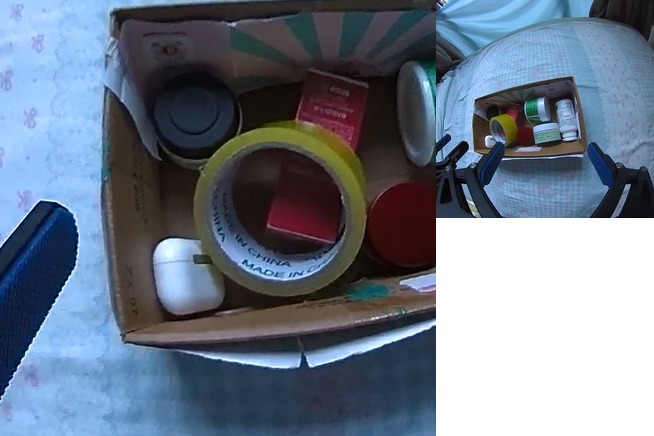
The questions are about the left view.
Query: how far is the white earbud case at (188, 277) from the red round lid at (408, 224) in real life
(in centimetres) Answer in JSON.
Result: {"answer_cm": 13.2}
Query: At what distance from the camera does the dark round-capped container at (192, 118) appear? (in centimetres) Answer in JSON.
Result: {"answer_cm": 29.1}
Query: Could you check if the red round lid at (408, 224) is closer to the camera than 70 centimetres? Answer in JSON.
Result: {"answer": true}
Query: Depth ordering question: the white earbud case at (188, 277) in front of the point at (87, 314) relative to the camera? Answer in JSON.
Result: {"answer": true}
